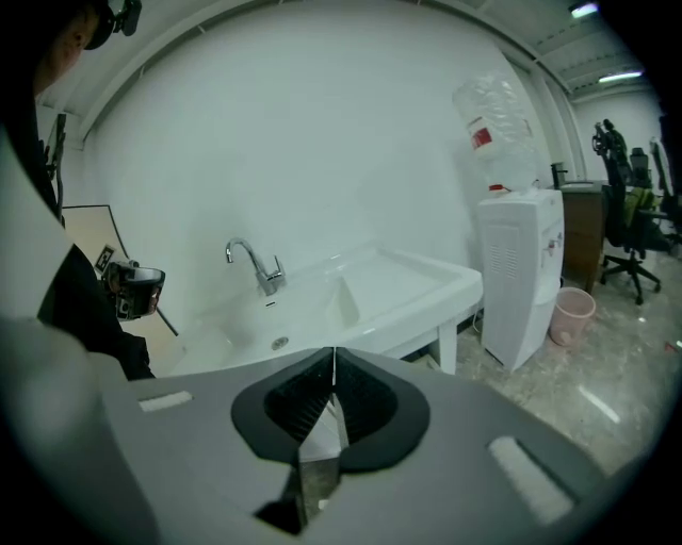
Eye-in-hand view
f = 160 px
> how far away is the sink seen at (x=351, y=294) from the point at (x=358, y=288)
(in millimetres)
27
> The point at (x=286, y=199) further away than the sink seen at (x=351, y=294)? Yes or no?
Yes.
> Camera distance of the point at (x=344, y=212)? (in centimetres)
65.9
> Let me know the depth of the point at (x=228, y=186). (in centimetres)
58.3
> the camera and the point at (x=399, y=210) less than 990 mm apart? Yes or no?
Yes.
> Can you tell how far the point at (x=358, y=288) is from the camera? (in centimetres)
44.6
